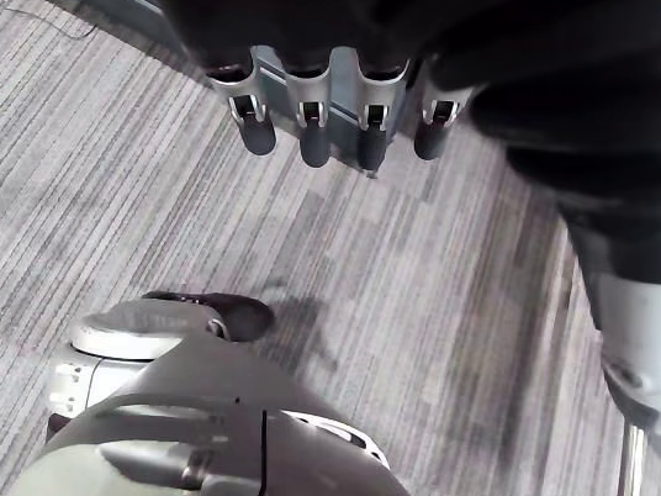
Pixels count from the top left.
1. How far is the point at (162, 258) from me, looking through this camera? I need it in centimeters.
55.5 cm
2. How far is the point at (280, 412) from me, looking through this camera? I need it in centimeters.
14.2 cm
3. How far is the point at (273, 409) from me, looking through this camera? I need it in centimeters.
14.5 cm
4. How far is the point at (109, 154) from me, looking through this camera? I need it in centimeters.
56.1 cm
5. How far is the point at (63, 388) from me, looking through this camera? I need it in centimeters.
24.1 cm
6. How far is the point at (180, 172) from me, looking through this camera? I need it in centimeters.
58.1 cm
